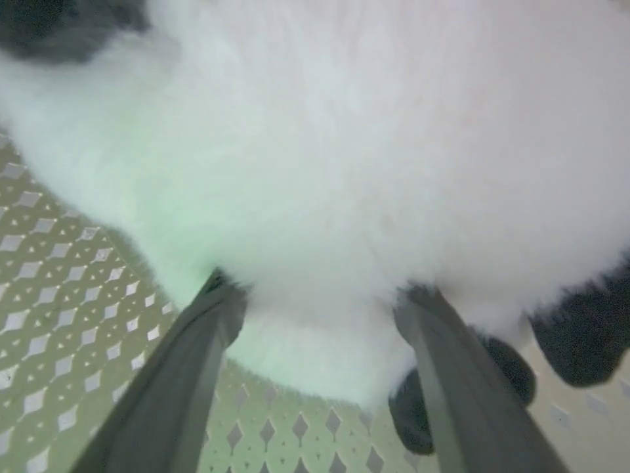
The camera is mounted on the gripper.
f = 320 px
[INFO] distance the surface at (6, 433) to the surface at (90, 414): 2.3 centimeters
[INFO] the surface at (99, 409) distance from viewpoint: 11.4 centimeters
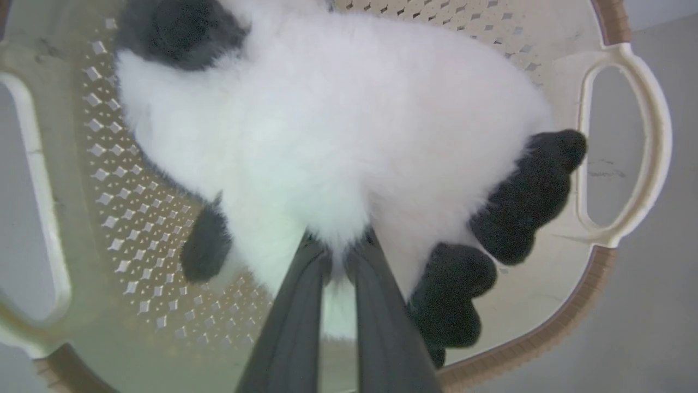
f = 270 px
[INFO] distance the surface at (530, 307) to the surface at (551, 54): 17.3 centimeters
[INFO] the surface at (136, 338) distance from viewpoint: 12.7 centimeters
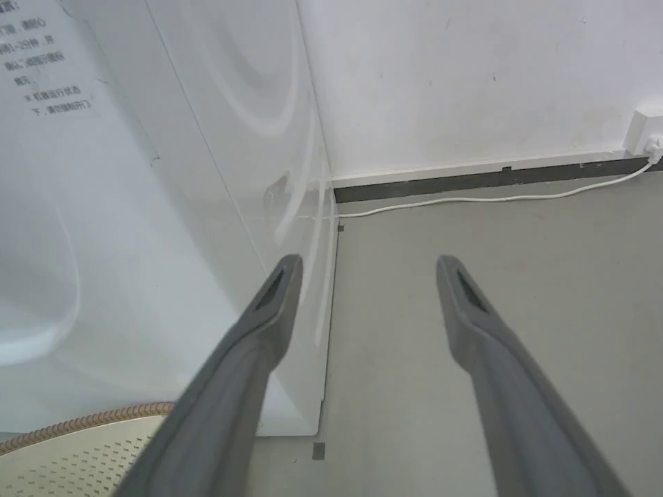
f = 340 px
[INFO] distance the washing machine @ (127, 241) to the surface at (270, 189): 15.1 centimeters
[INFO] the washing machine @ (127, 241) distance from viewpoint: 21.3 centimeters
